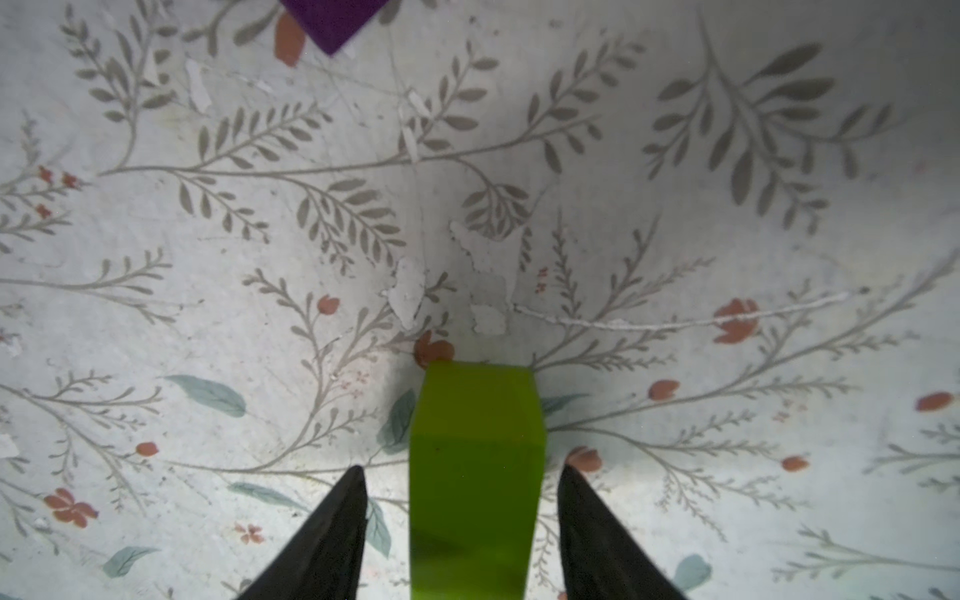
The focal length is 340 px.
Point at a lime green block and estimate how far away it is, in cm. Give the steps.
Position in the image: (478, 436)
Opposite edges: (410, 480), (541, 480)
Apparent span = 541 − 410 = 131 px
Actual span ≈ 2.8 cm
Distance from the camera = focal length × actual span / apparent span = 340 × 2.8 / 131 = 7.3 cm
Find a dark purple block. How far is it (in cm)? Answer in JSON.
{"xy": [331, 19], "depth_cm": 7.1}
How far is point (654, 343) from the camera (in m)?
0.09
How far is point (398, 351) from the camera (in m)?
0.10
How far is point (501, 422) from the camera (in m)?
0.07
